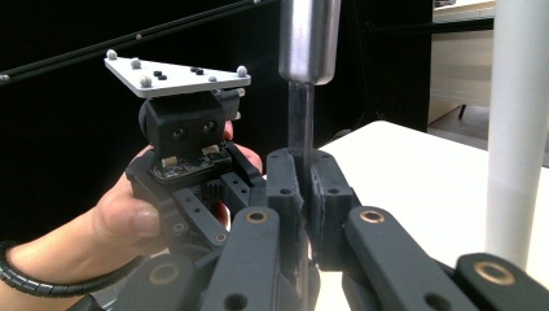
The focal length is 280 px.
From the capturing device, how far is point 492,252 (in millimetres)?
147

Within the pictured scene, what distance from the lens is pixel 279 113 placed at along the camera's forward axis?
140.0 centimetres

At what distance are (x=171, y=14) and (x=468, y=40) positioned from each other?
55.16 inches

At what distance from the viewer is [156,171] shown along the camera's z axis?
0.565 ft

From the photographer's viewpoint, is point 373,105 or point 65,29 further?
point 373,105

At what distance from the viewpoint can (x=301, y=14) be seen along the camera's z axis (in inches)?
3.25

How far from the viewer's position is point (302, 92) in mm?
92

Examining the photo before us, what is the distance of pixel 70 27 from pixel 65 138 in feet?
1.210

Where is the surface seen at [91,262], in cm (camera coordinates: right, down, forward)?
(-15.6, 9.2, 23.9)

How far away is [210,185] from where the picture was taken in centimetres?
18.1

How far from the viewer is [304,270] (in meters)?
0.111

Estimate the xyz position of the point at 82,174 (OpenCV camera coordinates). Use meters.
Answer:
(-0.708, 0.071, 1.031)

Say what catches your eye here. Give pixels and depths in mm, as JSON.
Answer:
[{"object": "metal handle", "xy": [310, 39], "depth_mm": 84}]

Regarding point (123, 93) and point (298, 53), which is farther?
point (123, 93)

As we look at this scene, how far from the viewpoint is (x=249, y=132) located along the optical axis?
1.352 m

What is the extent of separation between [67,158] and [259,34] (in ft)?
2.999

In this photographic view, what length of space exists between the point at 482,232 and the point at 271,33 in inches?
46.28
